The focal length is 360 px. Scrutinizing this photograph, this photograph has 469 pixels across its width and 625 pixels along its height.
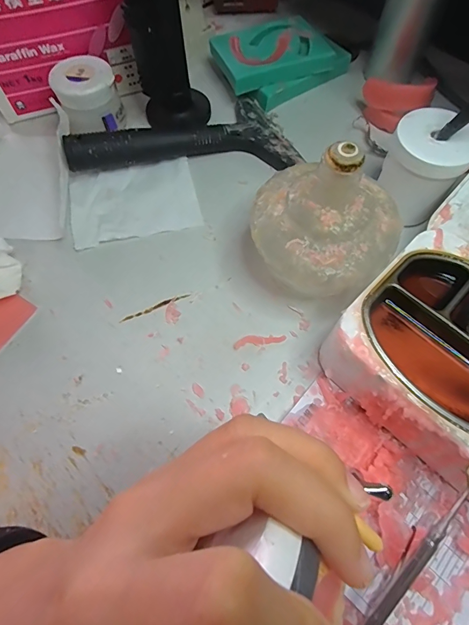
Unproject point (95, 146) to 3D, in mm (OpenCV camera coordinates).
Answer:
(-108, -130, 282)

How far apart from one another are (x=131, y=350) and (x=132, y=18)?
0.227m

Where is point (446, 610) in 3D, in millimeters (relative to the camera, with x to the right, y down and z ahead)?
(109, 154, 187)

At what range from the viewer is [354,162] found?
0.179m

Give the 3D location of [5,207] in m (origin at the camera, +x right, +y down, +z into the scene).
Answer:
(-0.187, -0.086, 0.295)

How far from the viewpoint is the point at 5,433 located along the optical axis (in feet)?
0.737

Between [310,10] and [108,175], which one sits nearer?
[108,175]

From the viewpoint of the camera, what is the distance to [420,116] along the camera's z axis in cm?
24.6

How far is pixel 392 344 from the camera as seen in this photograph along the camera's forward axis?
0.702ft

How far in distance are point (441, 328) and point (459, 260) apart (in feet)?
0.146

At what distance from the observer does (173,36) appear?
276 millimetres

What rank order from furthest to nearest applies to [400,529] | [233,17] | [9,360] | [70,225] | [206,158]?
1. [233,17]
2. [206,158]
3. [70,225]
4. [9,360]
5. [400,529]

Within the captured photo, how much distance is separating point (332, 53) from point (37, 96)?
26.8 centimetres

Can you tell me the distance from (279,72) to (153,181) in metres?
0.152

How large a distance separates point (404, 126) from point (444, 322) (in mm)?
138

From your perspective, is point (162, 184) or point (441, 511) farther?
point (162, 184)

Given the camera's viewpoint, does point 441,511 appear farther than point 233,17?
No

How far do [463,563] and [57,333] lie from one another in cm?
28.2

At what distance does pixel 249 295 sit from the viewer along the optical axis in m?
0.268

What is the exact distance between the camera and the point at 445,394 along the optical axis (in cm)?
19.9

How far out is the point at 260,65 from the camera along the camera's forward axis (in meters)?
0.323

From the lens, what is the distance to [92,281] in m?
0.273

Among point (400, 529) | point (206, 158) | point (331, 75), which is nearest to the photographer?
point (400, 529)
